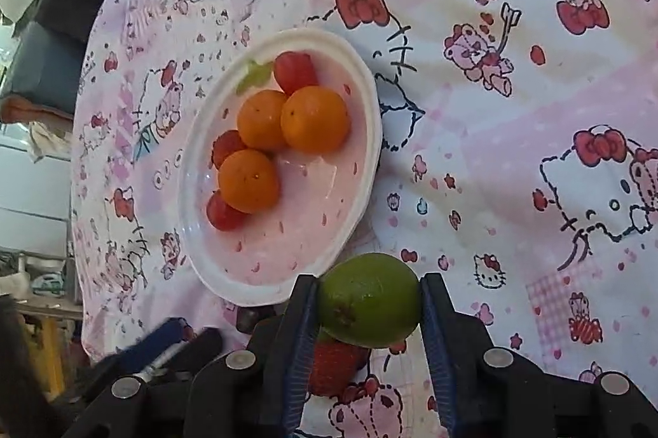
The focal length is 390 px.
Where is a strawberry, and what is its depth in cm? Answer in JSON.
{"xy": [334, 367], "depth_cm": 18.9}
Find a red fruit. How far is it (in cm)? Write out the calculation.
Pixel: (291, 69)
Opposite edges: (274, 78), (313, 63)
Apparent size = √((313 − 274)² + (78 − 63)²) = 42 px
Actual size ≈ 2.9 cm
Distance = focal length × actual size ÷ apparent size = 390 × 2.9 ÷ 42 = 26.9 cm
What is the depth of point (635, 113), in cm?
14.2
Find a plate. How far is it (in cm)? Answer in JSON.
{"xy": [252, 264], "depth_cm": 26.9}
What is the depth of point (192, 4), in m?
0.405
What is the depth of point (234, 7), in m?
0.351
